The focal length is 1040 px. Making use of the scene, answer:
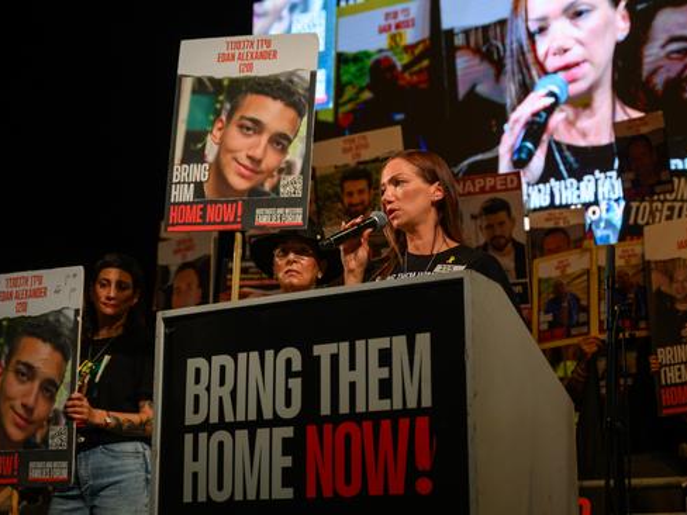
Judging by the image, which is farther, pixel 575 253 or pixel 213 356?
pixel 575 253

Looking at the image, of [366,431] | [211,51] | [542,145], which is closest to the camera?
[366,431]

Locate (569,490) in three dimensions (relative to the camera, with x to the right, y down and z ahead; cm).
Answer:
(43, 44, 198)

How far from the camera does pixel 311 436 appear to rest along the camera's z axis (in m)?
1.67

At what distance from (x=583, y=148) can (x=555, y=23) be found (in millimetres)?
897

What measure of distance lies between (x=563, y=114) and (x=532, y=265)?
2.32 meters

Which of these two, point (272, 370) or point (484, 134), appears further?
point (484, 134)

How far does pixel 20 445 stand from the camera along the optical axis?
3690 millimetres

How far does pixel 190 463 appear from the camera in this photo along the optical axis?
5.87 ft

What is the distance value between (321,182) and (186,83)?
1.74 m

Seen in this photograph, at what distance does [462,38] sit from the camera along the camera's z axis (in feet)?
23.4

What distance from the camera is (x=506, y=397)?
1633mm

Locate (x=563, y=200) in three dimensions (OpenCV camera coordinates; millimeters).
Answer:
(1353, -350, 6392)

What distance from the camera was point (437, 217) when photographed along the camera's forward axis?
2722 mm

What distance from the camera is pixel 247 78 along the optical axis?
3.25m

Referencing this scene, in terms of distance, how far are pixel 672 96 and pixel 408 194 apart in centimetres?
410

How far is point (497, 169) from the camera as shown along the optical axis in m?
6.70

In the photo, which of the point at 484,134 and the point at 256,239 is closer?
the point at 256,239

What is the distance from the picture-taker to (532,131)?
6644 millimetres

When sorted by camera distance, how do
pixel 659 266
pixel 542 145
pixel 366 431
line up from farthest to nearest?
pixel 542 145
pixel 659 266
pixel 366 431

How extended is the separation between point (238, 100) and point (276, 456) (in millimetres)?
1773

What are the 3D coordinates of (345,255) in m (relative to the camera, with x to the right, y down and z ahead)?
(0.01, -0.01, 2.80)

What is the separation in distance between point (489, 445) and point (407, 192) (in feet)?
4.00
